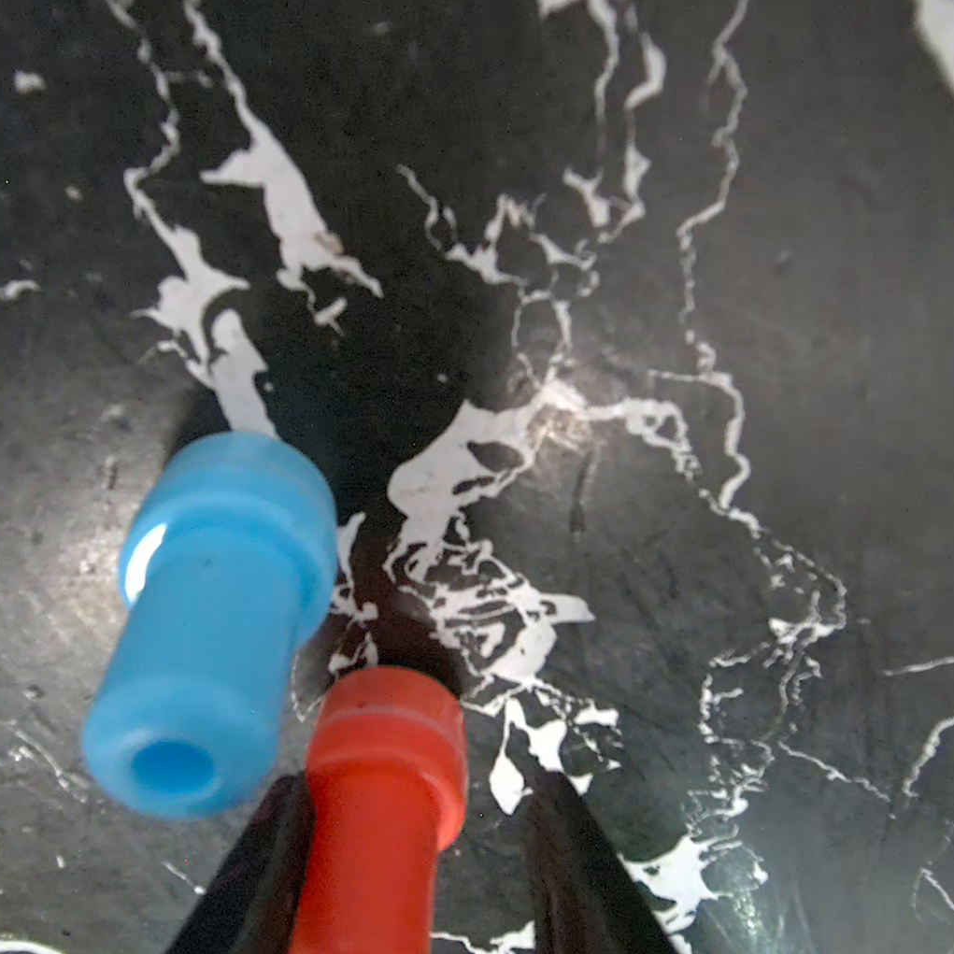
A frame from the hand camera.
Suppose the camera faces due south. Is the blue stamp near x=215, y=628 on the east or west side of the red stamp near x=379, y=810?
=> east
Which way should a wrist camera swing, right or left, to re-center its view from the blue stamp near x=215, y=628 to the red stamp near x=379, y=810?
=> right
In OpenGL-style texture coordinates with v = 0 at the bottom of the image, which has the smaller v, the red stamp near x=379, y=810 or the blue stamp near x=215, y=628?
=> the red stamp
